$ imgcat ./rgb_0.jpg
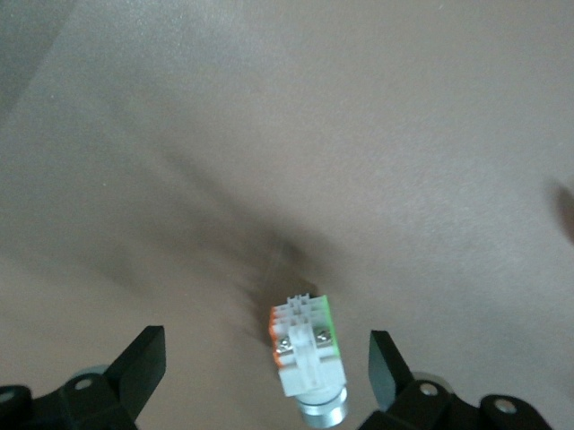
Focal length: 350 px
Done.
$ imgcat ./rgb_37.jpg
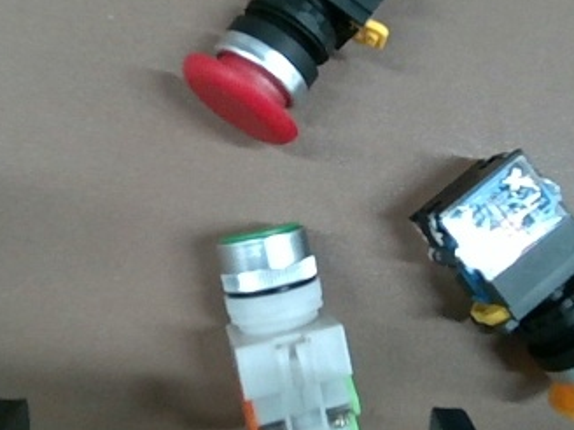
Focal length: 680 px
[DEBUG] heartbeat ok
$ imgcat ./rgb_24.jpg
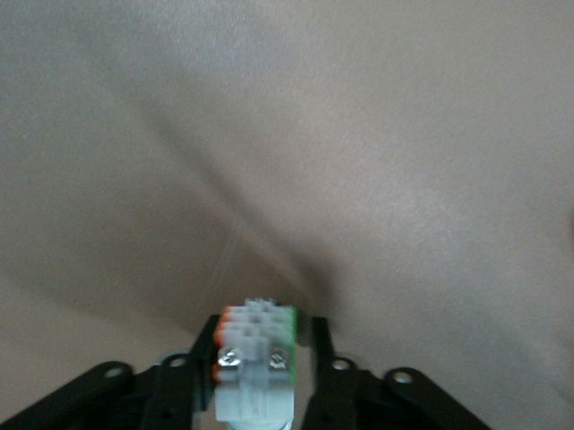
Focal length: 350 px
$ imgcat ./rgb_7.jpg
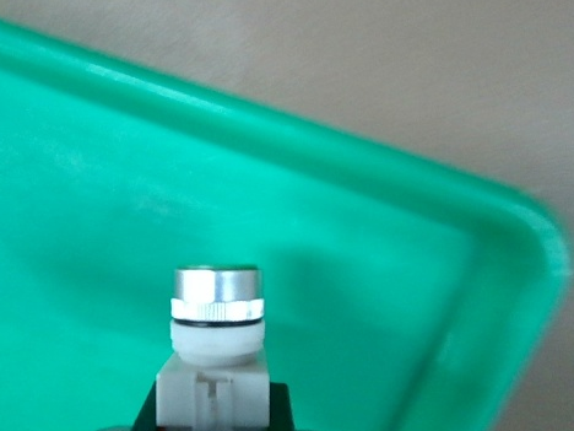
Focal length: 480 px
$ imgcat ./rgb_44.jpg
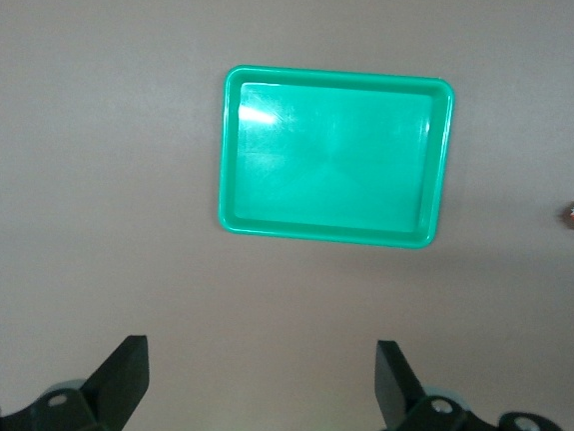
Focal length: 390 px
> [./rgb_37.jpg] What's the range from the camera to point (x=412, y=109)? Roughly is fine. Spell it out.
Twenty-two centimetres
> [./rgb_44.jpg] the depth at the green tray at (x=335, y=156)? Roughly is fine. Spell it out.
Sixty centimetres
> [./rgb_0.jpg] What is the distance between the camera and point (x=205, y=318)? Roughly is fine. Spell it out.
Nineteen centimetres
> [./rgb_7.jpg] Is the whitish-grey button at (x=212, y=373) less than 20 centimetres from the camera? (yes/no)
Yes
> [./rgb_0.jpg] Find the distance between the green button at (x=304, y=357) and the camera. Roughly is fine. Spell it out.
Fifteen centimetres
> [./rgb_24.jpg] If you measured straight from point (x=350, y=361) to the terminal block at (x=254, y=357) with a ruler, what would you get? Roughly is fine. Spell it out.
Three centimetres
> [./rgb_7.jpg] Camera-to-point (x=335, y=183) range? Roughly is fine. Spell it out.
Nineteen centimetres
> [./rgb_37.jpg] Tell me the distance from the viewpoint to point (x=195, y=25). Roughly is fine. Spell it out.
Twenty-one centimetres
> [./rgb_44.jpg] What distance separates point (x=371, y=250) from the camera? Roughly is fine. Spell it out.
Sixty-three centimetres
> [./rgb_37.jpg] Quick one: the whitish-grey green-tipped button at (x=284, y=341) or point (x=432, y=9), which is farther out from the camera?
Point (x=432, y=9)
